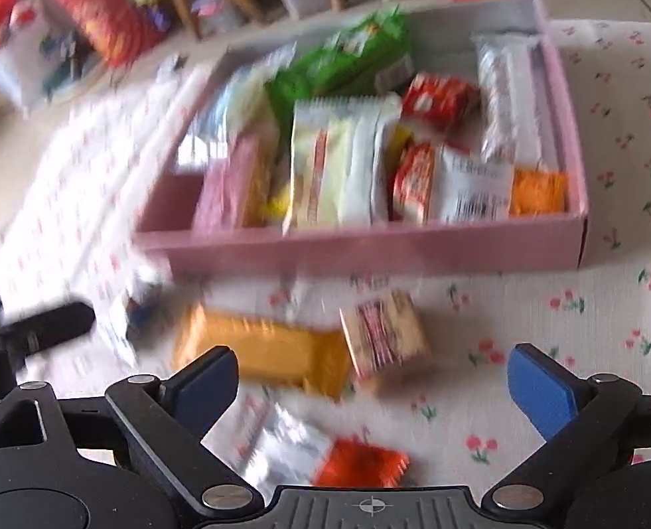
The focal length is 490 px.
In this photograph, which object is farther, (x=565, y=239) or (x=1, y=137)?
(x=1, y=137)

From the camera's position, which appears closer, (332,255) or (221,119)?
(332,255)

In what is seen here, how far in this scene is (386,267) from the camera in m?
0.251

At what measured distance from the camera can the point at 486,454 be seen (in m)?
0.195

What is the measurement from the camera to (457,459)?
198mm

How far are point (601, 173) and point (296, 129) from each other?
0.177m

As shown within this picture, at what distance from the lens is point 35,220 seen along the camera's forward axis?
445 millimetres

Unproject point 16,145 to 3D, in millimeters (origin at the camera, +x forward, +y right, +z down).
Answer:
(1514, -1134, -405)

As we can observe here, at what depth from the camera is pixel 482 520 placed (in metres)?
0.053

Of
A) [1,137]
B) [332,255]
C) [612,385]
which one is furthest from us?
[1,137]

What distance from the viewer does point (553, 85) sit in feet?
0.850

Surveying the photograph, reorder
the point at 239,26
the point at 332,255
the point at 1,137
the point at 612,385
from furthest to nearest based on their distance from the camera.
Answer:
the point at 1,137, the point at 239,26, the point at 332,255, the point at 612,385

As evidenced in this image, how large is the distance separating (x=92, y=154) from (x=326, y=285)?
1.087 feet

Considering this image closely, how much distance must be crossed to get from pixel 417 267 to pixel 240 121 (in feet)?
0.491

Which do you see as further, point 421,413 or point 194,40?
point 194,40

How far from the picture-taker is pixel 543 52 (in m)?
0.285

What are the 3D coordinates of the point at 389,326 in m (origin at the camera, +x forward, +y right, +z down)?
(0.224, 0.029, 0.028)

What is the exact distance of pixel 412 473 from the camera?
0.203 meters

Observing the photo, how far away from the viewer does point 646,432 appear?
6.8 centimetres

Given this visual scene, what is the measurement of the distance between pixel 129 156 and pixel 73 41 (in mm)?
1398

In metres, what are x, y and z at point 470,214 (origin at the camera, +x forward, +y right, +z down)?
(0.228, 0.068, -0.023)

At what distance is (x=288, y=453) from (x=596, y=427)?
17.3 cm
